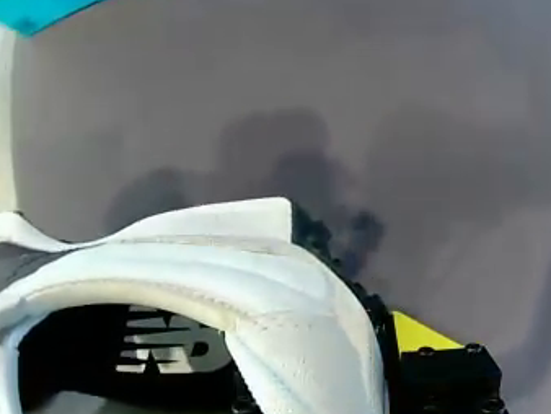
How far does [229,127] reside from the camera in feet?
1.387

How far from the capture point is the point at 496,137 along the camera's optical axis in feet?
1.283

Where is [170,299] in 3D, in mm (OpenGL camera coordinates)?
(-27, -23, -82)

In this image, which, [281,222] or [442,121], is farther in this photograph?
[442,121]

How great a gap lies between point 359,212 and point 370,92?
153 mm

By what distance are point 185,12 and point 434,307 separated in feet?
1.751

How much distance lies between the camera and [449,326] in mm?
424

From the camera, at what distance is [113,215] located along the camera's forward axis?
44.9 centimetres

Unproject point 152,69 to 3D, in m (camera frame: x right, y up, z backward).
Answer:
(-0.178, 0.178, -0.425)

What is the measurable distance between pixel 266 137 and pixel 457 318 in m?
0.360

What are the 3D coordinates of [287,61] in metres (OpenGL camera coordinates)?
(0.009, 0.182, -0.408)

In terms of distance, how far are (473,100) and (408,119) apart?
0.331ft

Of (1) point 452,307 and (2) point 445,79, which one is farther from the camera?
(1) point 452,307

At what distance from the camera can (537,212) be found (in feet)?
1.295

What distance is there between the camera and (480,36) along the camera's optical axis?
378mm

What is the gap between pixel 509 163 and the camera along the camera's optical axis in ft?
1.289

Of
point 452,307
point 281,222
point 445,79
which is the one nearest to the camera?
point 281,222

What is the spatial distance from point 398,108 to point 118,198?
15.51 inches

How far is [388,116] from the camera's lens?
0.403 metres

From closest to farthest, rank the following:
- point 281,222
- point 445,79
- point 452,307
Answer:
point 281,222
point 445,79
point 452,307

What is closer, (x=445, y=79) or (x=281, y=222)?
(x=281, y=222)

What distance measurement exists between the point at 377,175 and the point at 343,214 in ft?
0.213

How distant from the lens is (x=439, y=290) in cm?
42.0
